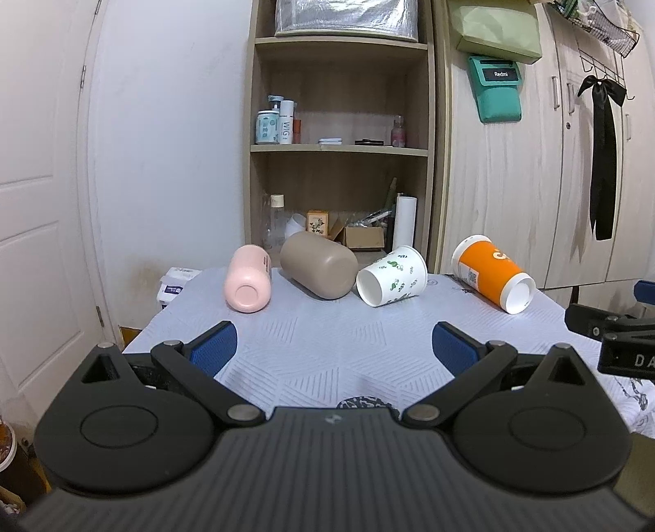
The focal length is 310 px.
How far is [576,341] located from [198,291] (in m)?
0.525

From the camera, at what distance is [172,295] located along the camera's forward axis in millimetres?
878

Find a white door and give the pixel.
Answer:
[37,246]

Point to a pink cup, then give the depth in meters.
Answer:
(248, 285), 0.346 meters

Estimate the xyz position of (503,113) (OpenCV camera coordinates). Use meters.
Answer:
(0.426, -0.349, 0.609)

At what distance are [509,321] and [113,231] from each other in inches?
57.76

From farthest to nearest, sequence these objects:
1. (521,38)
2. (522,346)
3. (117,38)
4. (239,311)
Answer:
(117,38)
(521,38)
(239,311)
(522,346)

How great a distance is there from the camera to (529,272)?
754mm

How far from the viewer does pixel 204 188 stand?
3.618 ft

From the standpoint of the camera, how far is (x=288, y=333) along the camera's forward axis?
327 mm

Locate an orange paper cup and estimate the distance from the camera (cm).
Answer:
(493, 273), 38.9 cm

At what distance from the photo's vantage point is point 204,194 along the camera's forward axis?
3.642 feet

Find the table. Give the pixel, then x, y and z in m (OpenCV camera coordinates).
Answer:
[328,340], at (-0.003, 0.092, 0.319)

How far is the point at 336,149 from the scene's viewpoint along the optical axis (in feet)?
2.389

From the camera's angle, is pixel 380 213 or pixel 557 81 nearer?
pixel 557 81

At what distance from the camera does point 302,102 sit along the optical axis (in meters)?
0.938

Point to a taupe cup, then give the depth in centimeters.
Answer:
(319, 270), 38.4 centimeters

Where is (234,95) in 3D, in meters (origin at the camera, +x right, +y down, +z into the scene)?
(-0.366, -0.603, 1.004)

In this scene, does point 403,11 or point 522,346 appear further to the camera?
point 403,11

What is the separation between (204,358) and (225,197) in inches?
43.26

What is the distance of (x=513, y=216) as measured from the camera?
27.88 inches

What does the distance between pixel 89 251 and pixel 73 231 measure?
0.140 metres

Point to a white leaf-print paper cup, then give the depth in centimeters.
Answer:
[391, 276], 38.0 centimeters
